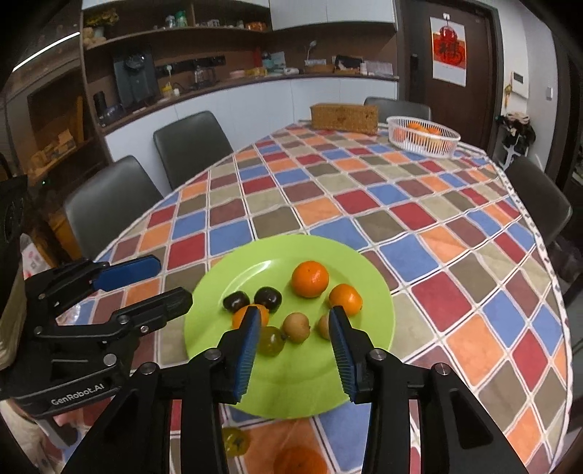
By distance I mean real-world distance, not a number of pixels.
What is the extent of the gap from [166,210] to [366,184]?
0.437 metres

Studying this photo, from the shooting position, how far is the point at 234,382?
6.9cm

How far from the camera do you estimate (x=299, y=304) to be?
0.788 feet

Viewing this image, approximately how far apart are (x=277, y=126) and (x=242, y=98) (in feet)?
1.487

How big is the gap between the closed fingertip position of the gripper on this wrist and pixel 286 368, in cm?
9.5

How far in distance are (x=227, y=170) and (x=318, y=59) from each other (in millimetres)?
1825

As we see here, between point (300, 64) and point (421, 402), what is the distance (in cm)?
238.5

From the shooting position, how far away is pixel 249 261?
28.0 cm

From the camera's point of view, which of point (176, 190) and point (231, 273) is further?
point (176, 190)

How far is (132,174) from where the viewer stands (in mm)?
652

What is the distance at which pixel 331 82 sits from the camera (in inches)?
56.14

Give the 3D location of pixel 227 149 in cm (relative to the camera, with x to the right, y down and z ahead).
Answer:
(-35.4, -53.2, 105.0)

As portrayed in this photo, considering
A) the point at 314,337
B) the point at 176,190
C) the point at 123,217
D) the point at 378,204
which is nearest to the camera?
the point at 314,337

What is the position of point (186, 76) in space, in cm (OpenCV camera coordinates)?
(-76.8, -123.2, 108.7)

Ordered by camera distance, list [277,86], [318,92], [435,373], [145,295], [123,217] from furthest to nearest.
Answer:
[318,92], [277,86], [123,217], [145,295], [435,373]

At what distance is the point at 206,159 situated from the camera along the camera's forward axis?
97.0 centimetres

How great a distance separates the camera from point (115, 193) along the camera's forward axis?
611 mm

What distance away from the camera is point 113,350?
72mm

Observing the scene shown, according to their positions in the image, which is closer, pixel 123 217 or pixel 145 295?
pixel 145 295

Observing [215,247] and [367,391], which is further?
[215,247]

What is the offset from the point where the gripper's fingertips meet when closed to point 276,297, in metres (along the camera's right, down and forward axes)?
(-0.021, 0.011, 0.097)

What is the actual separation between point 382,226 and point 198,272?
0.282 meters

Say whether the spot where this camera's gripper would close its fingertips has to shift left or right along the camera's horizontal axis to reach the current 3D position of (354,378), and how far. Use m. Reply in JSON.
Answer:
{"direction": "right", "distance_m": 0.021}

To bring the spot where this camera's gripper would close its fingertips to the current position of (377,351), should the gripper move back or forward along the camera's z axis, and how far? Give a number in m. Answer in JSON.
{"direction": "back", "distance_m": 0.049}

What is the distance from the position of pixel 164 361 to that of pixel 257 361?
0.112m

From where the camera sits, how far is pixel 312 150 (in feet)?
1.987

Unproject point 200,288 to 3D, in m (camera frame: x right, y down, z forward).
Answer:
(-0.112, 0.044, 0.248)
